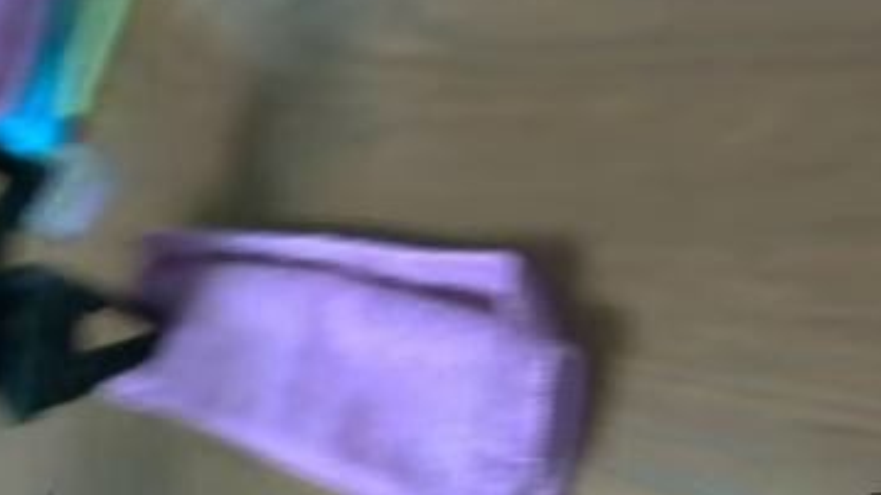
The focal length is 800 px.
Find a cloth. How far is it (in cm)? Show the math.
Position in the image: (367, 358)
Edge pixels: (311, 479), (409, 248)
Apparent size = √((409 − 311)² + (479 − 248)²) = 251 px
Physical size ≈ 11.3 cm
Depth = focal length × physical size / apparent size = 800 × 11.3 / 251 = 36.0 cm
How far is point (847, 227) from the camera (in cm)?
24.2
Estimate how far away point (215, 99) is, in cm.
50.0
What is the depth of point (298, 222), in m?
0.417
